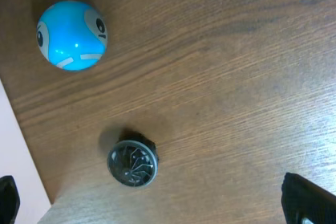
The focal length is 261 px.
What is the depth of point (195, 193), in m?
0.28
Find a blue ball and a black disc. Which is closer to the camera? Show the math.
Blue ball: pixel (71, 35), depth ≈ 20.7 cm
Black disc: pixel (133, 163), depth ≈ 26.0 cm
Comparison: 20.7 < 26.0
Closer to the camera: blue ball
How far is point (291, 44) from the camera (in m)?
0.22
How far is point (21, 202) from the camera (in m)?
0.28
